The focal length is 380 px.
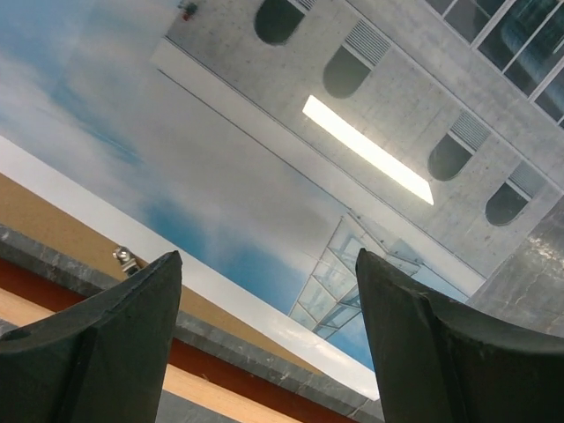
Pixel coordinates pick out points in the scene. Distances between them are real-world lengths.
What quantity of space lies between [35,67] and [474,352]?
178 mm

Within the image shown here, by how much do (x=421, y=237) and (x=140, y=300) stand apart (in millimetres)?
133

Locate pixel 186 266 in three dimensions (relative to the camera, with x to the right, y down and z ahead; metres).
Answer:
(-0.045, 0.026, 0.179)

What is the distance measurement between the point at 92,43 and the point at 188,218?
0.266 ft

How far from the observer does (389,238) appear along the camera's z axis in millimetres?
182

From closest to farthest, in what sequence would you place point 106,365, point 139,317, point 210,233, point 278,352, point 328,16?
point 106,365 < point 139,317 < point 328,16 < point 210,233 < point 278,352

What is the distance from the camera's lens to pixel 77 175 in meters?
0.164

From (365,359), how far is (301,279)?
58 millimetres

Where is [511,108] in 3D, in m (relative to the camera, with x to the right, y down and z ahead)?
(0.101, -0.045, 0.169)

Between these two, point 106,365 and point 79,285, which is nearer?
point 106,365

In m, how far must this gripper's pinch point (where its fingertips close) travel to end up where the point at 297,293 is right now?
0.044

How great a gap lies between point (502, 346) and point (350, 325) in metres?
0.134

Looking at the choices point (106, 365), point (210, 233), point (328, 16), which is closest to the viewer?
point (106, 365)

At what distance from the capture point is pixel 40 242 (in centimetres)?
17.1

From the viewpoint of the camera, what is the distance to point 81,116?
15.8 cm

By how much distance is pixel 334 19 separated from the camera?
0.154 metres

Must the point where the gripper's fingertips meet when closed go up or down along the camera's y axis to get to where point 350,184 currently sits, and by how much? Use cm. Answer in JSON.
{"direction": "up", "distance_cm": 3.1}

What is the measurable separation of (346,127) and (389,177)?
0.100 ft

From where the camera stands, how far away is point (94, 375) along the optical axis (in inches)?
2.88

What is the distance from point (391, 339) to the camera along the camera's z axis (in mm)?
111

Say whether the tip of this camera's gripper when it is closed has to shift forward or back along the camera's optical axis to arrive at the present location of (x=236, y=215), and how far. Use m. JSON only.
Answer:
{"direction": "forward", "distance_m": 0.025}

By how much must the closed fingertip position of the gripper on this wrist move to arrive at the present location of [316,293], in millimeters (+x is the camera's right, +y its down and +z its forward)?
(22, 21, 38)

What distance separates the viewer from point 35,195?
165 mm

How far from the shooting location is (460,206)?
179mm

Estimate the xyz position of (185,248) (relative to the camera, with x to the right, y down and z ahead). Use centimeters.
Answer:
(-4.5, 1.7, 17.7)

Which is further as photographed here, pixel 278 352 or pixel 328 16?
pixel 278 352

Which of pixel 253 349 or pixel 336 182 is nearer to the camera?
pixel 336 182
